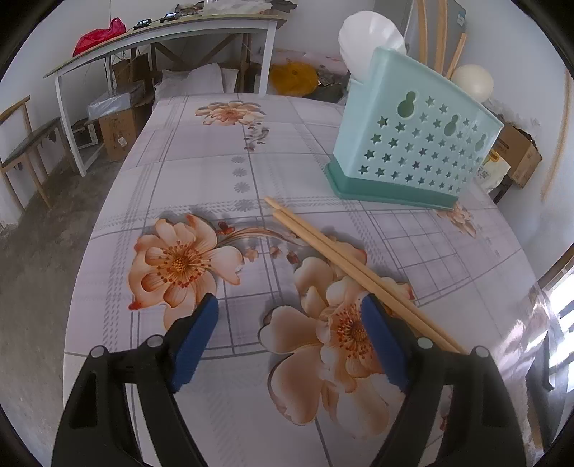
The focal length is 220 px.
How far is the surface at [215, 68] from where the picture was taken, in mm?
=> 985 millimeters
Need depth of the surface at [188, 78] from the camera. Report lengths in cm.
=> 93.2 centimeters
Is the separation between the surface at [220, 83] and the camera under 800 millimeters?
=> No
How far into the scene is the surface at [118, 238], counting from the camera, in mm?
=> 137 millimeters
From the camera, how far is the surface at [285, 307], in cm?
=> 12.9 centimeters
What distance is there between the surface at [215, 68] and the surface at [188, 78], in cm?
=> 18.3 centimeters
